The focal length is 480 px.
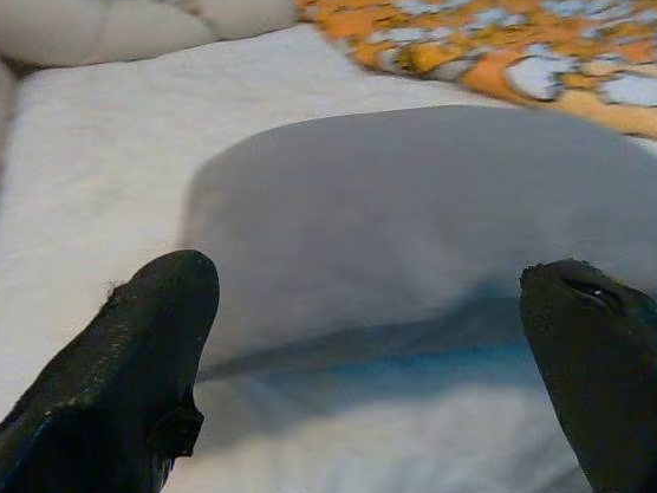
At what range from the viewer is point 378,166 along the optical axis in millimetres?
339

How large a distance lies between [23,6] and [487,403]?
1.108m

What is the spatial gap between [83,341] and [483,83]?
81.5cm

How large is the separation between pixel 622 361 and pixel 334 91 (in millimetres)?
835

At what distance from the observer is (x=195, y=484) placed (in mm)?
307

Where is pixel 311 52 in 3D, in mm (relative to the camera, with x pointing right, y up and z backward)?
(-36, 416, -1033)

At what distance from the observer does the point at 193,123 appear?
2.510 feet

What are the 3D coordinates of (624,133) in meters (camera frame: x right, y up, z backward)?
(0.402, 0.154, -0.651)

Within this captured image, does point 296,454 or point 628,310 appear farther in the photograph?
point 296,454

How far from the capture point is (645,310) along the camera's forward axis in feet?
0.240

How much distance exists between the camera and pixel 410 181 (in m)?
0.326

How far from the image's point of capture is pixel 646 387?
2.52 inches

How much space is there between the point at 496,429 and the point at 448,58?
668 millimetres

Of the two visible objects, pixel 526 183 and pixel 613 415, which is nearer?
pixel 613 415

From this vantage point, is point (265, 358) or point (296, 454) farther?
point (296, 454)

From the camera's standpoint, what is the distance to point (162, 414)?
0.238 ft

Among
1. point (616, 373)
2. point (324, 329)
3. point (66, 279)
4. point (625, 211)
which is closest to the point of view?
point (616, 373)

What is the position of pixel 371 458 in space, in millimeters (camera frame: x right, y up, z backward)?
(29, -142, -325)

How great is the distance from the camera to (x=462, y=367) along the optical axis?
36.6cm

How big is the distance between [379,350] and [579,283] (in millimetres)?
220

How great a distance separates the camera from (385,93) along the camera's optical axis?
82.5 centimetres

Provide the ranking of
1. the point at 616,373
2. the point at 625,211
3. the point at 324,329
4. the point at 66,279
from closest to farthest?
the point at 616,373, the point at 324,329, the point at 625,211, the point at 66,279

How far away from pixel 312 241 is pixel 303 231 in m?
0.011
